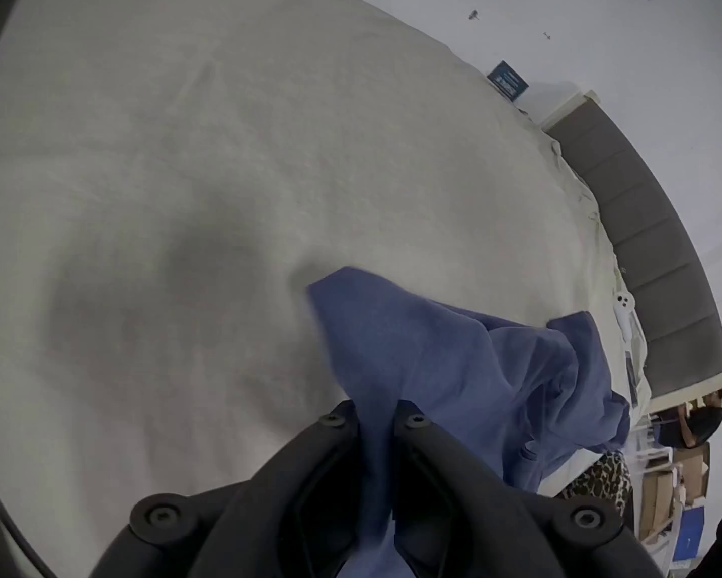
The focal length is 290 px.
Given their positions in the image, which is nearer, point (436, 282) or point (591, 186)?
point (436, 282)

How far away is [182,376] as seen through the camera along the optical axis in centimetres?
11.1

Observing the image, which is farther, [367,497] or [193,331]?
[193,331]

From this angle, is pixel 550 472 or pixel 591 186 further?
pixel 591 186

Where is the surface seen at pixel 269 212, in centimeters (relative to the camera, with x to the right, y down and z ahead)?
(-5.5, -4.6, 16.2)

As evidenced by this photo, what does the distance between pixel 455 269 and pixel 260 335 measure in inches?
6.72

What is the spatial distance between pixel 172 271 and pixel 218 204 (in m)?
0.047

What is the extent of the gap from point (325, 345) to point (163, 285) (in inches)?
3.56

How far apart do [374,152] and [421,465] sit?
0.237 meters

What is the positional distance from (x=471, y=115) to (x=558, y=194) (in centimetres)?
31.7

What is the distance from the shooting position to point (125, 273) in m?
0.108

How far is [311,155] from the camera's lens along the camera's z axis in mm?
195

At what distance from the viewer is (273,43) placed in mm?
221

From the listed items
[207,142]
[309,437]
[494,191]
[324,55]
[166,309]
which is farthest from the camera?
[494,191]

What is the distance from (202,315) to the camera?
124mm

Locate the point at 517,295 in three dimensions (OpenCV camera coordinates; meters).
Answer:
(0.173, 0.009, 0.284)

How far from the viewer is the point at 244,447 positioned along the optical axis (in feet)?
0.374

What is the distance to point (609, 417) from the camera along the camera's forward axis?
221 mm

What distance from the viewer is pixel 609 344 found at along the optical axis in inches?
17.35

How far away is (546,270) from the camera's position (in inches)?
14.06

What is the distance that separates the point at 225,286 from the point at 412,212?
6.36 inches

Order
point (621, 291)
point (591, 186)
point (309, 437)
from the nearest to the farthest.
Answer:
point (309, 437) < point (621, 291) < point (591, 186)

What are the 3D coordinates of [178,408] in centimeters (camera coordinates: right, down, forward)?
(-8.2, 5.4, 10.5)
